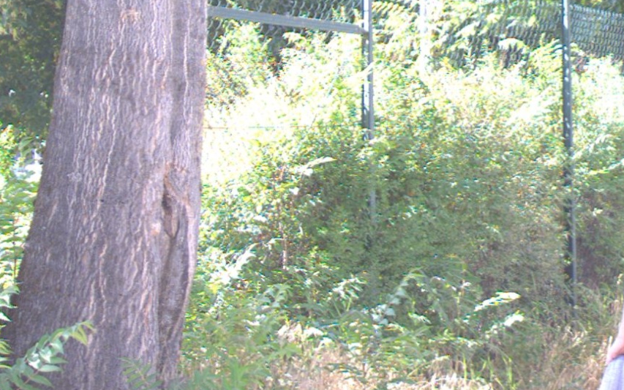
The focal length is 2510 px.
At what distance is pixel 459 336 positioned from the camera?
10750 mm

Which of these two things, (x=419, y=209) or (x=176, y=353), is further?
(x=419, y=209)

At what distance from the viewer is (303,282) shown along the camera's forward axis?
34.8 feet

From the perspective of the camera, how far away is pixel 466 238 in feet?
39.6

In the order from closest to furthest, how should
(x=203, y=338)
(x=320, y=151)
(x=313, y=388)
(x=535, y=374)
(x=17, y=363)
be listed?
(x=17, y=363), (x=313, y=388), (x=203, y=338), (x=320, y=151), (x=535, y=374)

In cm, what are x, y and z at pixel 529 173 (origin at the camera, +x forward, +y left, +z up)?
(1290, -112, 11)

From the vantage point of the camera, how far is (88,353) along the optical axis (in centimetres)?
812

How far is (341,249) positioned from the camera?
11.0 meters

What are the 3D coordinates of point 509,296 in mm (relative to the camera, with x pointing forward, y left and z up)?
(12667, -1000, -511)

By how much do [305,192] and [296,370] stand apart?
1.94 m

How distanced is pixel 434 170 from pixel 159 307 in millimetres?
3751

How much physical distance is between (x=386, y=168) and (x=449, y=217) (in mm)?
648

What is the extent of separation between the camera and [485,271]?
38.3 ft

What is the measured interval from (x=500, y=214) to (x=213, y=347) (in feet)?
11.0

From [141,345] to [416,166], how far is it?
11.2 ft

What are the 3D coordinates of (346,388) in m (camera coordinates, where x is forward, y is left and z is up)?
(9.32, -0.13, -0.72)

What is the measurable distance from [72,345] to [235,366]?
48.9 inches

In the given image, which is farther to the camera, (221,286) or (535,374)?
(535,374)

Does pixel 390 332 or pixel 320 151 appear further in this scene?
pixel 320 151

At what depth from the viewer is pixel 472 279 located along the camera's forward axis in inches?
429

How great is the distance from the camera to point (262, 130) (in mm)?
11282

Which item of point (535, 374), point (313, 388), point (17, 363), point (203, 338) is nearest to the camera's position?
point (17, 363)

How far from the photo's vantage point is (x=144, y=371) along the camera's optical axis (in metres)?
8.06
